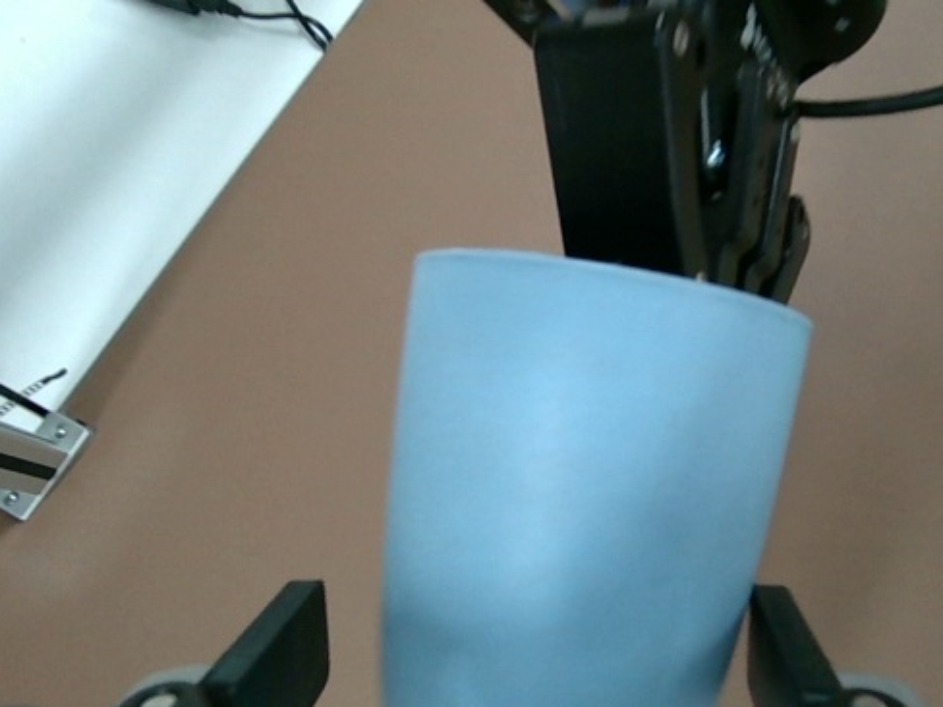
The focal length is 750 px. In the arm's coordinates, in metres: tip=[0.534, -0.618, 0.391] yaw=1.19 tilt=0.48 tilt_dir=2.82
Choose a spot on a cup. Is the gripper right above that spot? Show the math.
Cup: at (576, 536)
Where the gripper would land: (534, 631)
Gap right in the image ≈ 0.012 m
Gap up in the image ≈ 0.013 m
Image right, in the arm's axes = (cos(yaw), sin(yaw)) = (cos(1.19), sin(1.19)) = (0.372, 0.928)
Image up, in the arm's axes = (-sin(yaw), cos(yaw)) = (-0.928, 0.372)
Move = gap right × image right + gap up × image up = 0.012 × (0.372, 0.928) + 0.013 × (-0.928, 0.372) = (-0.008, 0.016) m
Goal = tip + move = (0.534, -0.618) + (-0.008, 0.016) = (0.526, -0.602) m
Distance to move = √((-0.008)² + 0.016²) = 0.018 m
Lined up (within 0.02 m)? 0.018 < 0.02, so yes
